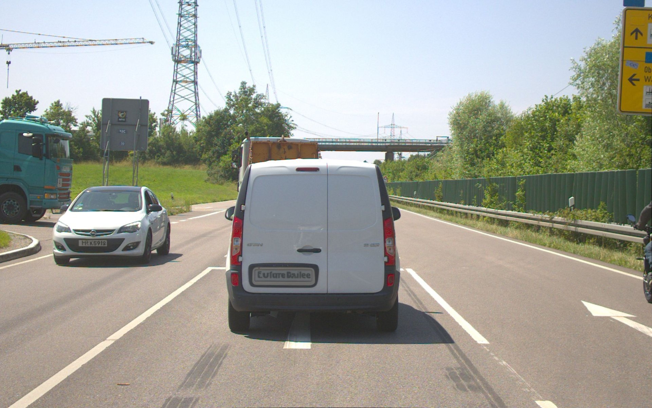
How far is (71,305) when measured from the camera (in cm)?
1445

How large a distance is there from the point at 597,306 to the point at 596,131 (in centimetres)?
2504

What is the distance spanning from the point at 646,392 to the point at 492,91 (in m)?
64.5

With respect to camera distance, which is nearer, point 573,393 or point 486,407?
point 486,407

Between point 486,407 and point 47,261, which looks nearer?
point 486,407

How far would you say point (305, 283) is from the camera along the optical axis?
11325mm

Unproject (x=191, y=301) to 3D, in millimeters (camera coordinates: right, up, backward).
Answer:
(-1723, -1312, -15100)

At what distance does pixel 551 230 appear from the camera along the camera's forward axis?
36.0 m

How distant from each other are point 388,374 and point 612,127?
29.5 metres

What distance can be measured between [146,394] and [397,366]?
7.64ft

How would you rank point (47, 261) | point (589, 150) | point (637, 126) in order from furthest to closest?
point (589, 150)
point (637, 126)
point (47, 261)

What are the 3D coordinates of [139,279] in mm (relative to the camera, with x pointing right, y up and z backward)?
(-2928, -1255, -18476)

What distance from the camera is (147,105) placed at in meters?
57.3

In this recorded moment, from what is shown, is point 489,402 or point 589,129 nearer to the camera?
point 489,402

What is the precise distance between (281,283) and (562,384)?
335 centimetres

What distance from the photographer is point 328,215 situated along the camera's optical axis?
37.2 feet

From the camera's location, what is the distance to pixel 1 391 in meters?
8.51

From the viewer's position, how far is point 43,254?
81.0ft

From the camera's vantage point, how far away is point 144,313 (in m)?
13.6

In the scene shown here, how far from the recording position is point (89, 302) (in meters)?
15.1

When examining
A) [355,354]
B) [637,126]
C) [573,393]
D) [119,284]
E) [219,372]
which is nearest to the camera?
[573,393]

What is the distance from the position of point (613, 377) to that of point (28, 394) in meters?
4.51

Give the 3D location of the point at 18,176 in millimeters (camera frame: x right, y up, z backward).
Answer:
(-9988, 761, -38012)
